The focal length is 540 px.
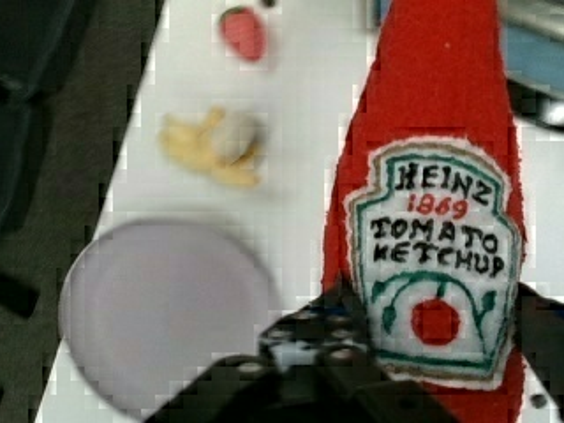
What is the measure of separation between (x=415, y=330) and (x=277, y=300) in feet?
1.255

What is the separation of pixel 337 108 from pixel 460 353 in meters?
0.408

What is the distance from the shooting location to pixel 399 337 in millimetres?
147

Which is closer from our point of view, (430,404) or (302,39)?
(430,404)

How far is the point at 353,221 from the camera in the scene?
153mm

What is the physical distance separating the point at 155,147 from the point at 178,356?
0.648 feet

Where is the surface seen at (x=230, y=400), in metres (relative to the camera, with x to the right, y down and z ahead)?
(-0.009, 0.032, 0.094)

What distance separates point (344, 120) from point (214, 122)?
0.126 m

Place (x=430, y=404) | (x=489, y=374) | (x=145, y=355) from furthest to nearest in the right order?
(x=145, y=355) → (x=489, y=374) → (x=430, y=404)

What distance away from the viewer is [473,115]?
0.495 ft

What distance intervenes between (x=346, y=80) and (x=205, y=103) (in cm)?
13.9

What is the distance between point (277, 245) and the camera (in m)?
0.524

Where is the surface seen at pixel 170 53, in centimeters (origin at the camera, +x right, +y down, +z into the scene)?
(-10.5, -15.0, 52.5)

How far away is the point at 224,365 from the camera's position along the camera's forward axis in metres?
0.107

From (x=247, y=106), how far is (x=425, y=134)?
1.284ft

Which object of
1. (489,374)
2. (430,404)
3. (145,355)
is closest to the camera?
(430,404)

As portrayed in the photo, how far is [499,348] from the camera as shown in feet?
0.484

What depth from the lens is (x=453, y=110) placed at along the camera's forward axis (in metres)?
0.151

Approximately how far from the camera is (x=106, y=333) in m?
0.519

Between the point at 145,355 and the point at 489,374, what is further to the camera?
the point at 145,355

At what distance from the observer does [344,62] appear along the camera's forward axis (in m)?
0.533

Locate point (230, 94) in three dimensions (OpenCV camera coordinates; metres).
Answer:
(-0.050, -0.112, 0.526)

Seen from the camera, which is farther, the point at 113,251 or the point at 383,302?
the point at 113,251
